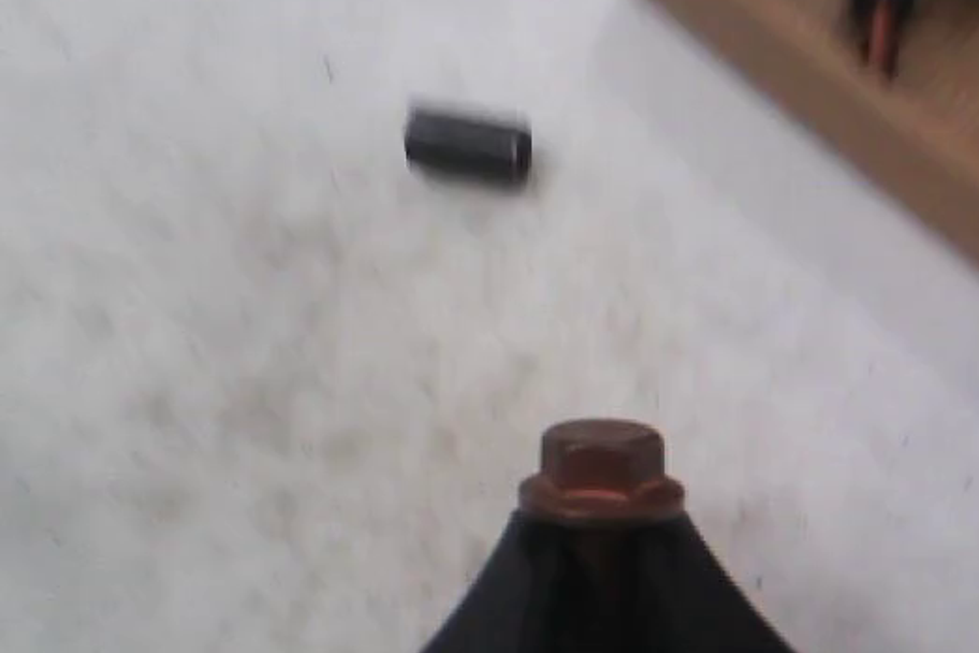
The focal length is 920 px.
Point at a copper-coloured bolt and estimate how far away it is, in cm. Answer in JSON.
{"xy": [601, 478], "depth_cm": 10.8}
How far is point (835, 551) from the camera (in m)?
0.244
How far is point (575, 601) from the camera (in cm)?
10.6
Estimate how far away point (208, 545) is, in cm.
26.0
